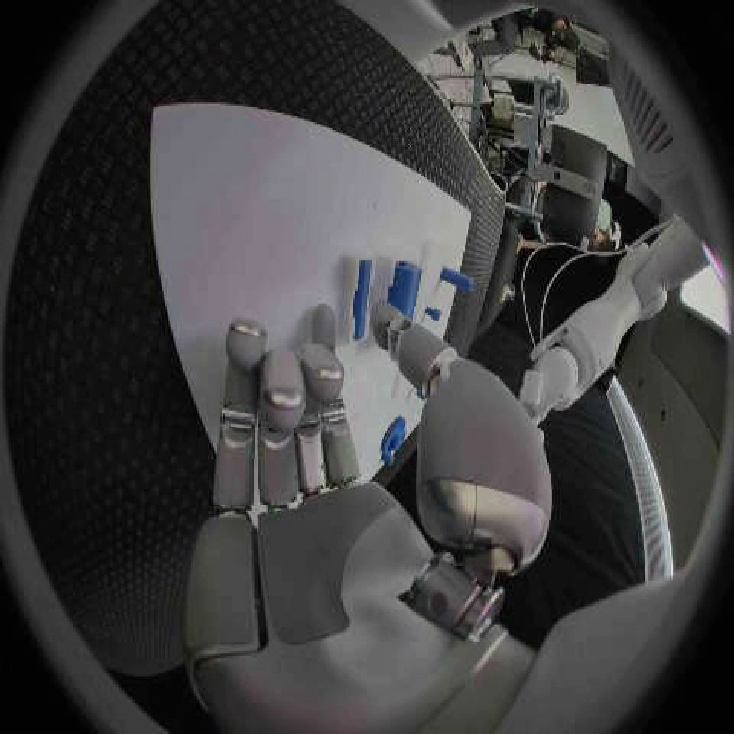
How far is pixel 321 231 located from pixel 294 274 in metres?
0.029

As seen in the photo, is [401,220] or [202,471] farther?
[401,220]

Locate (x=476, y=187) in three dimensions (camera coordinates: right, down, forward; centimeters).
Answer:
(19.9, -25.1, 27.9)

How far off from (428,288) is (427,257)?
0.035 meters

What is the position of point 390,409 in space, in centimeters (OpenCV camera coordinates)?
(4.1, 5.4, 30.8)

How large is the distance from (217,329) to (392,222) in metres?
0.151

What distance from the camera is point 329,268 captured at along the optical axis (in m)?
0.136

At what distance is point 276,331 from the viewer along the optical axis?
0.404 feet

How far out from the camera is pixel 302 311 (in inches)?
5.21

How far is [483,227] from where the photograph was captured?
36.9 centimetres

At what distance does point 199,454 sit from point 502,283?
159.1 centimetres

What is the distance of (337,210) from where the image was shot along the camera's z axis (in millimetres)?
122

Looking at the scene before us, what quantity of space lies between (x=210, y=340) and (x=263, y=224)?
5.8 cm

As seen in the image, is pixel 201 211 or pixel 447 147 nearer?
pixel 201 211

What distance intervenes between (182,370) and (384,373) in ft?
0.674

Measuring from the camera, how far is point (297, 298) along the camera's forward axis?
0.414 feet

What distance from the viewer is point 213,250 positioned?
0.078m

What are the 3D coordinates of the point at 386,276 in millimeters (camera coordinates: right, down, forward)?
(21, -66, 182)

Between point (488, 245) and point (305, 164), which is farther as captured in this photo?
point (488, 245)

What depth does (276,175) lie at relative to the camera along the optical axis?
86mm

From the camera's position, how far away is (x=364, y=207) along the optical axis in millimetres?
137

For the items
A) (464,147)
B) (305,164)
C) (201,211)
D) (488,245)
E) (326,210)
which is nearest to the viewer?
(201,211)

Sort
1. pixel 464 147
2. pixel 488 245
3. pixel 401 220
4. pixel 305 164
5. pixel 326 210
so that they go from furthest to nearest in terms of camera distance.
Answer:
pixel 488 245 > pixel 464 147 > pixel 401 220 > pixel 326 210 > pixel 305 164
